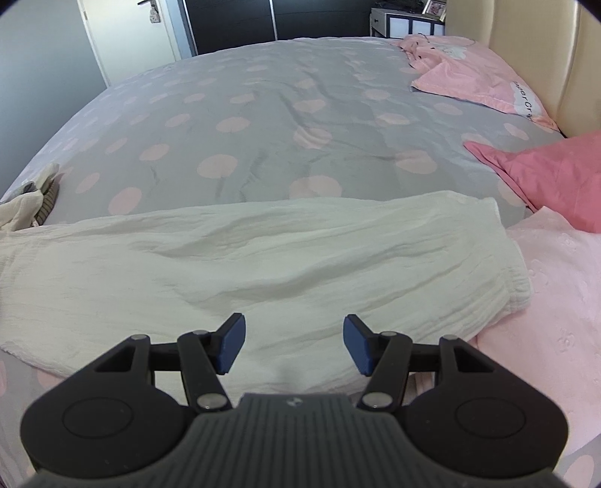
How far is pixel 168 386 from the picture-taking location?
0.219 metres

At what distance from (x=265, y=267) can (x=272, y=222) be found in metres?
0.067

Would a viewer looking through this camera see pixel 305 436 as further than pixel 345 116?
No

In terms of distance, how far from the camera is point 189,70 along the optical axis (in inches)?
37.13

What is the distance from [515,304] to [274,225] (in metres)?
0.280

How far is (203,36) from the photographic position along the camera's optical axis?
1738 millimetres

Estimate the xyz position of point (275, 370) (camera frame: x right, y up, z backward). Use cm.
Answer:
(-1.8, -10.9, -24.5)

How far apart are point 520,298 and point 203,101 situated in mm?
793

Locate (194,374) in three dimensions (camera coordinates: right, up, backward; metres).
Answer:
(-0.027, -0.032, -0.067)

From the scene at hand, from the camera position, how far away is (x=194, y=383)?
0.062 meters

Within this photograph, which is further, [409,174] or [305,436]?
[409,174]

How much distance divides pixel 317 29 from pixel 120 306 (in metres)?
2.316

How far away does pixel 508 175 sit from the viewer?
1.224 feet

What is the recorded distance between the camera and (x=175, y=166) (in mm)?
469

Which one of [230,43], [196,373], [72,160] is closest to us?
[196,373]

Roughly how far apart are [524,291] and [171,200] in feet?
1.507

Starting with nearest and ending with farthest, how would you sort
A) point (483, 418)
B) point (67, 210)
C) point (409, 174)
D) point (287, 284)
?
1. point (483, 418)
2. point (287, 284)
3. point (409, 174)
4. point (67, 210)

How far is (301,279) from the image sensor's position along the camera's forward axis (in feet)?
0.958

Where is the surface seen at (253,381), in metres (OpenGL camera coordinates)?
(-0.038, -0.119, -0.241)

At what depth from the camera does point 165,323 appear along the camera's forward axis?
28.5cm

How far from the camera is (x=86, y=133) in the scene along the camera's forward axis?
72.5cm

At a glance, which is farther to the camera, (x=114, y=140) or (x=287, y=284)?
(x=114, y=140)

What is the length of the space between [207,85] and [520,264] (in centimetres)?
91.5
